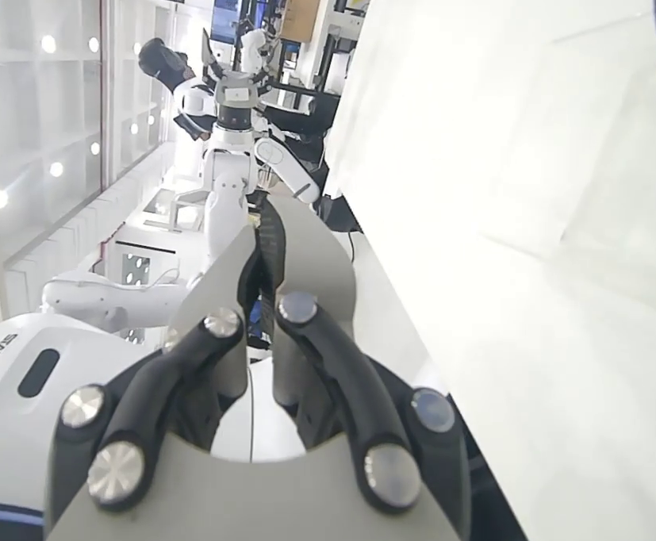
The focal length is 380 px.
[request] Range to the table at column 507, row 65, in m? Tell me briefly.
[reply] Roughly 0.27 meters from the viewpoint.
[request] camera to the point at column 634, row 485 distance pls
Report lengths in m. Tell me briefly.
[reply] About 0.16 meters.
[request] The point at column 642, row 263 is how far from the camera, in m? Answer in a sentence.
[reply] It's about 0.17 meters away.
